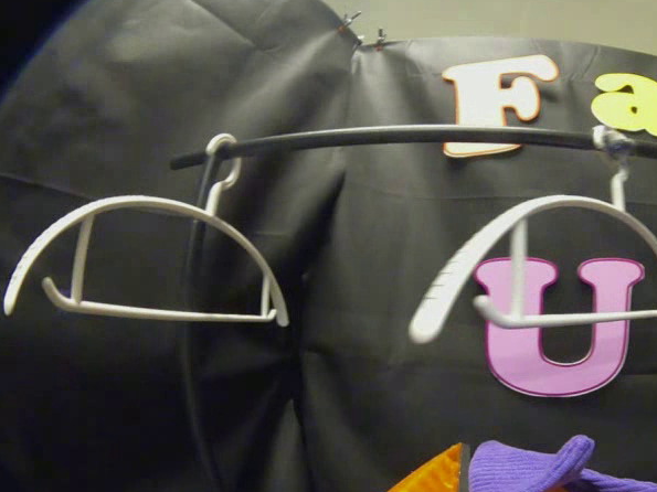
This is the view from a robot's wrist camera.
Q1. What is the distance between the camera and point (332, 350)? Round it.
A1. 64cm.

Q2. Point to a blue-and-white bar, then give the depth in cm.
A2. This image doesn't seem to have a blue-and-white bar in it.

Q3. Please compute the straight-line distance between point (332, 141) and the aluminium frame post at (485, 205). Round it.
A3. I can't spot any aluminium frame post.

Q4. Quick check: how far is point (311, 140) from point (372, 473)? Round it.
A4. 66cm.

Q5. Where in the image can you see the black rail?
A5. (476, 135)

